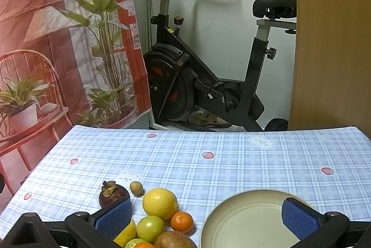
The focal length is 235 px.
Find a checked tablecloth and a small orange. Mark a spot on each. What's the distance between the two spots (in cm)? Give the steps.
Checked tablecloth: at (239, 160), depth ≈ 48.9 cm
Small orange: at (183, 222), depth ≈ 34.2 cm
Gap across the image ≈ 13.4 cm
Depth gap = 48.9 − 34.2 = 14.7 cm
Straight-line distance = √(gap across the image² + depth gap²) = √(13.4² + 14.7²) = 19.9 cm
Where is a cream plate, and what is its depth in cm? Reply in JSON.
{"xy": [239, 227], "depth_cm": 34.9}
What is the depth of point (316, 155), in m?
0.475
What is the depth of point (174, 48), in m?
1.228
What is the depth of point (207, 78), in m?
1.153
